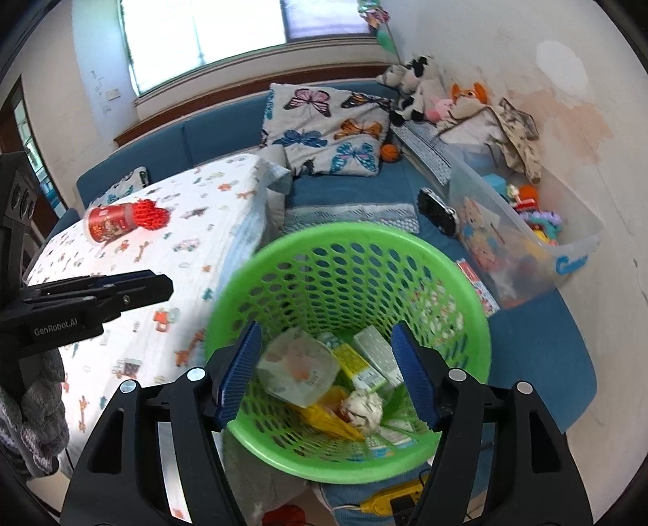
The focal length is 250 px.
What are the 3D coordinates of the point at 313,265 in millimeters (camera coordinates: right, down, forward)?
(-16, 5, 318)

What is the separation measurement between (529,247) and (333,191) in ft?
2.35

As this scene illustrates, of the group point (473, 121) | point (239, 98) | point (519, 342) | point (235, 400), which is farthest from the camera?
point (239, 98)

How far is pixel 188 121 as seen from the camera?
3.384 ft

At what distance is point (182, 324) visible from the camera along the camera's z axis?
23.9cm

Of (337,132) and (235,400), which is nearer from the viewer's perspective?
(235,400)

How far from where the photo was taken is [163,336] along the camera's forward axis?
9.04 inches

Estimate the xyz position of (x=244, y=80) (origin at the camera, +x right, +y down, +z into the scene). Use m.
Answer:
(-0.570, -1.259, 1.338)

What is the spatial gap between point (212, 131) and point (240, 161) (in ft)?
2.74

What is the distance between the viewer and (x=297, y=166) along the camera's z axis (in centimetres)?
102.4

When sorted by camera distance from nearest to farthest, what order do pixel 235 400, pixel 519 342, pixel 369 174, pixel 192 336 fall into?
pixel 235 400
pixel 192 336
pixel 519 342
pixel 369 174

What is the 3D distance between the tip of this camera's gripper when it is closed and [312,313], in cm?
26.0

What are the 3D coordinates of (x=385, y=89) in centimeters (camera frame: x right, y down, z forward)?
(30.1, -87.2, 102.7)

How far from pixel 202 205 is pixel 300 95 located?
864mm

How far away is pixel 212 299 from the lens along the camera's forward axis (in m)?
0.26

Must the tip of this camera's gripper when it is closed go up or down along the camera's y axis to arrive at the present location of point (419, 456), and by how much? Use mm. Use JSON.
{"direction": "down", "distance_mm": 111}

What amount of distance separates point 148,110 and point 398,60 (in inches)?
77.07

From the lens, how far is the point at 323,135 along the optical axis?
101.1 cm

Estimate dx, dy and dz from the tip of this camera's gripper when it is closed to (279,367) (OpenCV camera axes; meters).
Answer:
(-0.053, 0.080, 0.124)

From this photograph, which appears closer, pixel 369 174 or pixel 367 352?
pixel 367 352

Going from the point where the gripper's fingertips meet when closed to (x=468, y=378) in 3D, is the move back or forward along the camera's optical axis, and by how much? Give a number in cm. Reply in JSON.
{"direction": "back", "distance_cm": 6.1}

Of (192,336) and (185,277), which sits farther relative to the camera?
(185,277)

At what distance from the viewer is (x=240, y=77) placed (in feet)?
4.66

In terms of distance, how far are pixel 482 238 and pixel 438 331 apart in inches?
15.50

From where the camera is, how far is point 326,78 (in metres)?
1.19

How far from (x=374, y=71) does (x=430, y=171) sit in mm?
898

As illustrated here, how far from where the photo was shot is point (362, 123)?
1.01m
